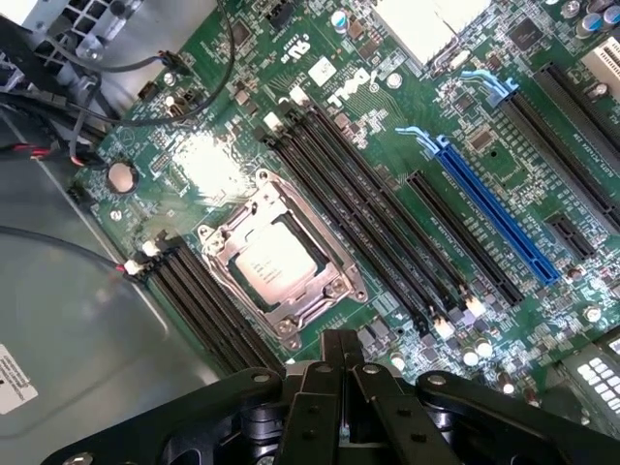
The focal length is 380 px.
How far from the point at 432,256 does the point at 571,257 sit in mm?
71

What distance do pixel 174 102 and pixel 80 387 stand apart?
0.17 m

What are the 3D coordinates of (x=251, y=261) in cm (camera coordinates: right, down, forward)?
(-3.6, 1.5, 23.9)

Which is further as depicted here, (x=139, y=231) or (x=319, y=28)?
(x=139, y=231)

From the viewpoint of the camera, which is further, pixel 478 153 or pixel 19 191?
pixel 19 191

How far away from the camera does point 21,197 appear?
23.8 centimetres

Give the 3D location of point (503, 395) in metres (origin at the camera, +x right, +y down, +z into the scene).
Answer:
(0.048, 0.039, 0.093)

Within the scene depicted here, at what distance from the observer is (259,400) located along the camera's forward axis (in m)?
0.10

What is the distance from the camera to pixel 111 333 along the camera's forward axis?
22.8 centimetres

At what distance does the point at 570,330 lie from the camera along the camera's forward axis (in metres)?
0.21

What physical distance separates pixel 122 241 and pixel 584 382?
29.3 centimetres

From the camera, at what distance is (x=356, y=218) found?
0.22 metres

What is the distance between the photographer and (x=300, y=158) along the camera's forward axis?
0.740ft

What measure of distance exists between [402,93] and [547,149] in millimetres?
79

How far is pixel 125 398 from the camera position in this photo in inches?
8.22

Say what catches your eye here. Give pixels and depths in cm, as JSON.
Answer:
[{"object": "cpu", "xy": [273, 262], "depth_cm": 23.5}, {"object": "green motherboard", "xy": [321, 116], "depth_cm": 21.6}, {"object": "metal-framed socket", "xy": [346, 282], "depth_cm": 22.8}]

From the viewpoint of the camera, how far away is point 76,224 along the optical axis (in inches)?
10.27

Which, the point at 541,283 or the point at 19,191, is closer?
the point at 541,283
